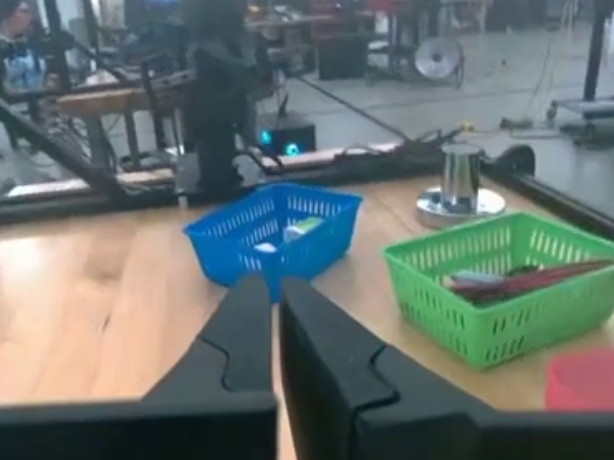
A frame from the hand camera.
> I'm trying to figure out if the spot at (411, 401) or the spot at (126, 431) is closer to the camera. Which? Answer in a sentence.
Depth-wise, of the spot at (411, 401) and the spot at (126, 431), the nearer is the spot at (126, 431).
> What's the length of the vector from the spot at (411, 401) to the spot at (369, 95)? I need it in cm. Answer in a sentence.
The estimated distance from the spot at (369, 95) to the spot at (411, 401) is 432.0 centimetres.
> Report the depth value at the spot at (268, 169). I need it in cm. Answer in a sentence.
From the lens, the spot at (268, 169) is about 78.6 centimetres away.
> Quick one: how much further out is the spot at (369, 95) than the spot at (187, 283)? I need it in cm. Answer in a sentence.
Compared with the spot at (187, 283), the spot at (369, 95) is farther from the lens by 370.3 centimetres.
